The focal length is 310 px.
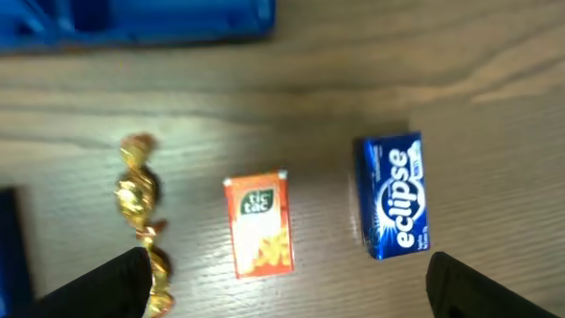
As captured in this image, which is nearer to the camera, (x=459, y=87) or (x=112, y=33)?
(x=112, y=33)

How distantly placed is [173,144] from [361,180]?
117mm

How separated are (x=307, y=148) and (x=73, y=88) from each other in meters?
0.143

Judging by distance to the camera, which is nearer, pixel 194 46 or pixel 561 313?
pixel 194 46

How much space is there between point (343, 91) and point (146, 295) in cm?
15.7

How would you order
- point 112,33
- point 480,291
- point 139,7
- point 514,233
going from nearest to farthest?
point 480,291, point 112,33, point 139,7, point 514,233

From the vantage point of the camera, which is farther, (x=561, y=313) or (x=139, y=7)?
(x=561, y=313)

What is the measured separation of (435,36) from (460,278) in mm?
180

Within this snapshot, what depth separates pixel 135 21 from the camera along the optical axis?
0.581 feet

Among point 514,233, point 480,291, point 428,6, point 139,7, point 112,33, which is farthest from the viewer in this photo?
point 514,233

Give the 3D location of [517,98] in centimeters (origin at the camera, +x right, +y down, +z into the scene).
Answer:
(16.7, -4.3, 21.8)

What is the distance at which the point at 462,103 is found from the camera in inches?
8.35

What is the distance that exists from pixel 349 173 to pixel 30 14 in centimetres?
18.4

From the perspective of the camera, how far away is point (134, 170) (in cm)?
18.0

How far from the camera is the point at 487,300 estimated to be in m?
0.066

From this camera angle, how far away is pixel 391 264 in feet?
0.706

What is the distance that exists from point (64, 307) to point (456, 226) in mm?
230

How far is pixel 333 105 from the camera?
0.200m

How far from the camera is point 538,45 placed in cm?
21.7

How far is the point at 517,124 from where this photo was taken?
220 mm

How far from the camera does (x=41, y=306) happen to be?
0.213 feet

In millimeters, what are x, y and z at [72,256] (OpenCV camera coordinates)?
(-126, 58, 185)

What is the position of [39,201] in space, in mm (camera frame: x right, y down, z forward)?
(-142, 25, 180)
